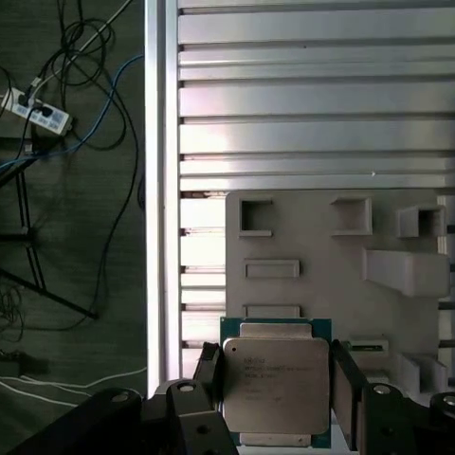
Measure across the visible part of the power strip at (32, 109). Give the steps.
Physical size ≈ 24.5 cm
Endpoints: (5, 96), (69, 127)
Size in the image = √((69 - 5)² + (127 - 96)²) = 71 px
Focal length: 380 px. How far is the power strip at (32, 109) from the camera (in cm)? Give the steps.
Depth = focal length × physical size / size in the image = 380 × 24.5 / 71 = 131.1 cm
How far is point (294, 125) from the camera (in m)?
0.398
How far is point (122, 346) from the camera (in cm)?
124.9
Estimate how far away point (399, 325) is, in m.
0.383
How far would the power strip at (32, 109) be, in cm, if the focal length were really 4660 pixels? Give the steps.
Depth = focal length × physical size / size in the image = 4660 × 24.5 / 71 = 1608.0 cm
